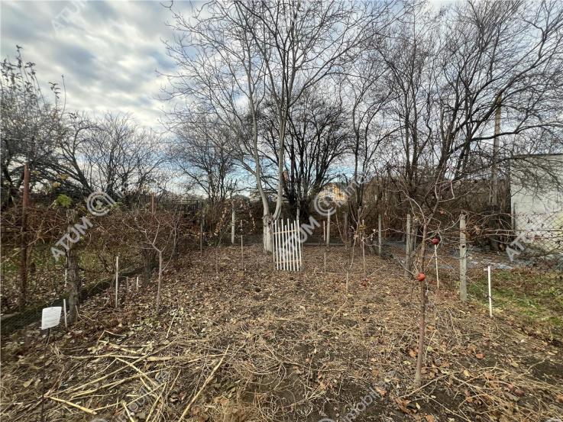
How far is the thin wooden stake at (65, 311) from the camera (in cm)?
273.2
